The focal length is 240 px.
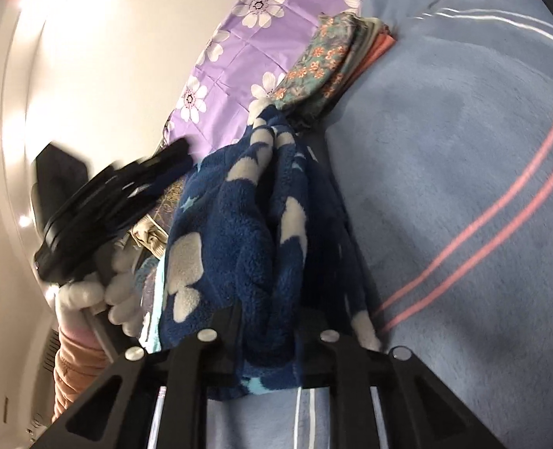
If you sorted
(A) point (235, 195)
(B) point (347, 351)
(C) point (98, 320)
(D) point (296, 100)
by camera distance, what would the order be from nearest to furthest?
(B) point (347, 351) → (A) point (235, 195) → (C) point (98, 320) → (D) point (296, 100)

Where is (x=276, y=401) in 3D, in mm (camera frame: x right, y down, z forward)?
(1, 152, 163)

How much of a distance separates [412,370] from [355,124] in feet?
0.811

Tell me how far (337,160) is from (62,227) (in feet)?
0.880

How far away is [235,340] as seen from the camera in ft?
0.249

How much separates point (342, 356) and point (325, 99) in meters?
0.307

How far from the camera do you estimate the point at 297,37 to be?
76.9 centimetres

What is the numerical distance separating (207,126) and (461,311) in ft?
4.023

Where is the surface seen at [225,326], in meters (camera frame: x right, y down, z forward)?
(-0.019, 0.038, 0.083)

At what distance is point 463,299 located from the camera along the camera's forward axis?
89 mm

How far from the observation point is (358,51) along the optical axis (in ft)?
0.747

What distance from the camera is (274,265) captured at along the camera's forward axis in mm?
107

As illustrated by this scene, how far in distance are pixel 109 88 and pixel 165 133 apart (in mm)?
547

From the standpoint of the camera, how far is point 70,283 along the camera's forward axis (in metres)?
0.140

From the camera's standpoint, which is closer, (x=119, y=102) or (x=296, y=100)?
(x=296, y=100)

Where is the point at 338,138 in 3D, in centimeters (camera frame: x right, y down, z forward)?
(7.3, -10.2, 26.2)

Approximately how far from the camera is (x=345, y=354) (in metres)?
0.066

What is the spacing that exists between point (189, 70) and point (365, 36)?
1.158m

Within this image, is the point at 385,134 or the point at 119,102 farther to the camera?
the point at 119,102

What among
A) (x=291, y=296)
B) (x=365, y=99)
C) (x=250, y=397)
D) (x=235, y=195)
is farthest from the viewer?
(x=365, y=99)

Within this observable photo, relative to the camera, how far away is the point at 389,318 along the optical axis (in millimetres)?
124

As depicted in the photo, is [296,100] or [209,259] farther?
[296,100]

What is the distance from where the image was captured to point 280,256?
4.25 inches
